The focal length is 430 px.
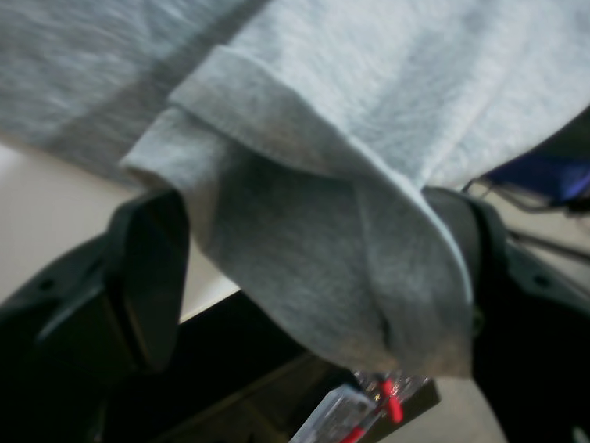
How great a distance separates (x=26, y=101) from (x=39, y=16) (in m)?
0.030

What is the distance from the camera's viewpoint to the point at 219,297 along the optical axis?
0.200 metres

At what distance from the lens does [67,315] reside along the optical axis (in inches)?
2.79

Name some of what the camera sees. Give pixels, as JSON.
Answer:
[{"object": "clear plastic connector", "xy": [334, 426]}]

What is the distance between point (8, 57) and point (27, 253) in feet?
0.242

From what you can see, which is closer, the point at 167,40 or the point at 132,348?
the point at 132,348

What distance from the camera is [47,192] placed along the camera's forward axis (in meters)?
0.169

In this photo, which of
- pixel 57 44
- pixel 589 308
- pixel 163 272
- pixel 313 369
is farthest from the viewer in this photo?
pixel 313 369

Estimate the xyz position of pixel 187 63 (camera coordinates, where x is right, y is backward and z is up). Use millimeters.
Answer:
(-42, -173, 62)

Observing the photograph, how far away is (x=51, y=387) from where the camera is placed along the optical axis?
0.070 m

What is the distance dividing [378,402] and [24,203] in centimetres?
56.8

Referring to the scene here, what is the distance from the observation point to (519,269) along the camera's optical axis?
0.075m

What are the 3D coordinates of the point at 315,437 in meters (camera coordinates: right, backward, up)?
(0.030, -0.593, -0.309)

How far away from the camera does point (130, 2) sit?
16.3cm

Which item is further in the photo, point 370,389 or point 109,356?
point 370,389

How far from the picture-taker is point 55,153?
16.6cm

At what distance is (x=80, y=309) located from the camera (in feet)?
0.240

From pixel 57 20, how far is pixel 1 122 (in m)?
0.042
